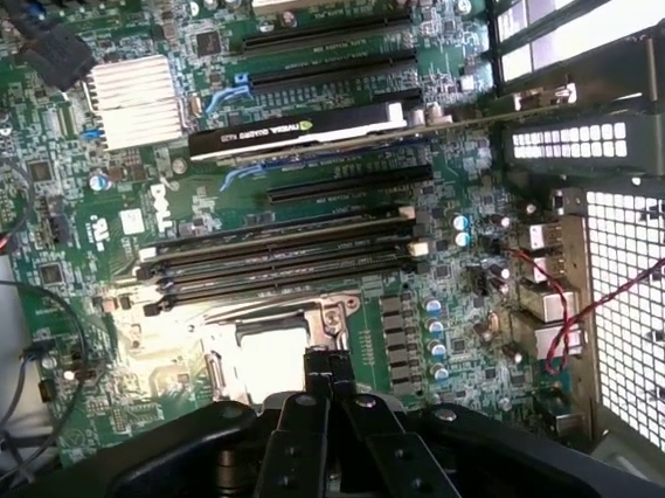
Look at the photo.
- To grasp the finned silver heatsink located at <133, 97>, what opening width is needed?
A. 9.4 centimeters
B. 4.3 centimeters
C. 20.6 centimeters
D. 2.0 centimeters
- B
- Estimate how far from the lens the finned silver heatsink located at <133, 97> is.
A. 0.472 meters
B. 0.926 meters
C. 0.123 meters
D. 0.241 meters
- D
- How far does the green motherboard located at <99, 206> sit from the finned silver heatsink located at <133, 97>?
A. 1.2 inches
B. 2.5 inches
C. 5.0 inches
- B
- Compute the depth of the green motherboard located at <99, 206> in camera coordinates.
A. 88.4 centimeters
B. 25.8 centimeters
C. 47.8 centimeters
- B
